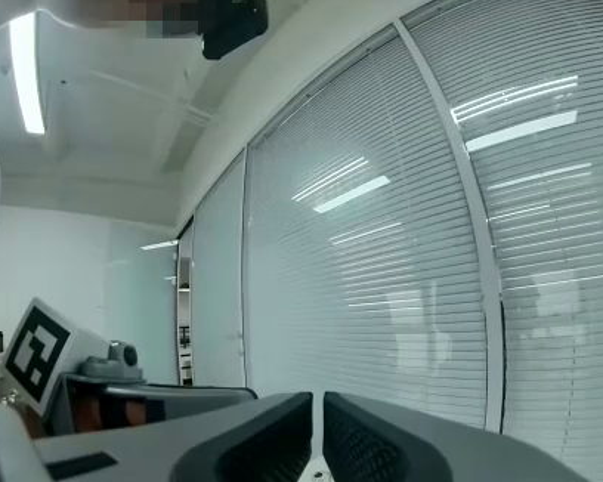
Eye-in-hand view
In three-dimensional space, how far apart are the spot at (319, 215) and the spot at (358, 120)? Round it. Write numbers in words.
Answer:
thirty-nine centimetres
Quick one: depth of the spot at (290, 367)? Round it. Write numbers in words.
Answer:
eighty centimetres
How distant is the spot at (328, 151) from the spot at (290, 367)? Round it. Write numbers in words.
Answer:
eighty-eight centimetres
